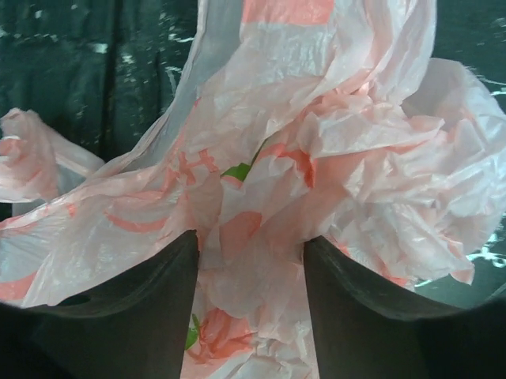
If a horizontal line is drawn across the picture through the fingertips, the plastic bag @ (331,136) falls above it.
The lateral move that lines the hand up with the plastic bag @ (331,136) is 3cm right.
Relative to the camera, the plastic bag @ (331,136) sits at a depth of 13cm.
